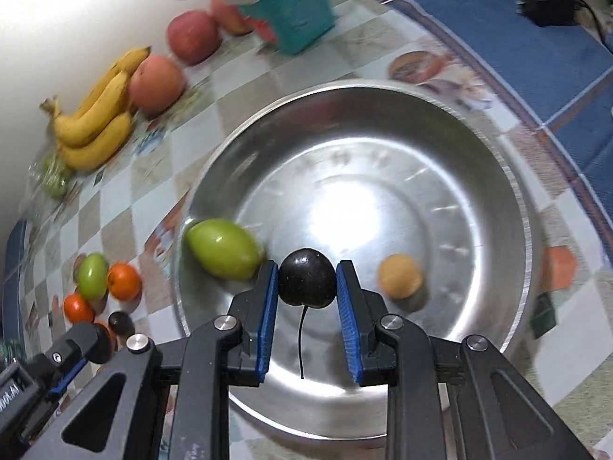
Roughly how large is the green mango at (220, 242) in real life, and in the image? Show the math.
True span ≈ 4.9 cm
Edges: (204, 220), (247, 279)
Span in the image = √((247 - 204)² + (279 - 220)²) = 73 px
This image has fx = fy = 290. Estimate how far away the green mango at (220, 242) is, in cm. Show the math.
Distance = focal length · true span / span in the image = 290 · 4.9 / 73 = 19.5 cm
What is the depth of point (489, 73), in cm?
19.2
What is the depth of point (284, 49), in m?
0.28
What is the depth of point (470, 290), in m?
0.14
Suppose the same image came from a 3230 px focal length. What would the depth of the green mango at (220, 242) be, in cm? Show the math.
Distance = focal length · true span / span in the image = 3230 · 4.9 / 73 = 216.8 cm
